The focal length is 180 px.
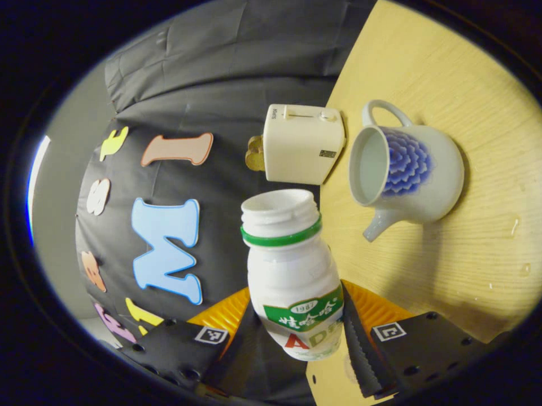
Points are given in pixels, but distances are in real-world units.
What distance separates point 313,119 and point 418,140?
0.27m

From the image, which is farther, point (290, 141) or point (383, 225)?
point (290, 141)

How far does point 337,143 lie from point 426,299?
31.4 centimetres

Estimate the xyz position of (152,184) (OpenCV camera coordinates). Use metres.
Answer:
(-0.449, -0.078, 0.571)

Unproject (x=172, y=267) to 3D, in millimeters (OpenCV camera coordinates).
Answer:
(-334, 236, 498)

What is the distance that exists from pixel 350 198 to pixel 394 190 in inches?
9.07

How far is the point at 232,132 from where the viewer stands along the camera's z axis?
0.59m

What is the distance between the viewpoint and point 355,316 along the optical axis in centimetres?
7.5

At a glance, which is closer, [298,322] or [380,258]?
[298,322]

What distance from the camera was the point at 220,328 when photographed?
0.07m

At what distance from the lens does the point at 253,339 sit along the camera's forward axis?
74 millimetres

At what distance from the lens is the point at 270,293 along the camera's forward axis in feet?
0.28

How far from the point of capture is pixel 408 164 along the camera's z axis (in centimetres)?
7.8

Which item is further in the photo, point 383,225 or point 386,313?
point 383,225

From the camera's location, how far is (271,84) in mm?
456

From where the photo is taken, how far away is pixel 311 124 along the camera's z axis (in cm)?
30.3

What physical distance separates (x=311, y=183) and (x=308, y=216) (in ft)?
1.37

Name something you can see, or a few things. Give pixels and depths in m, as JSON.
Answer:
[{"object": "tilted white plastic bottle", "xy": [293, 270], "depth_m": 0.081}]
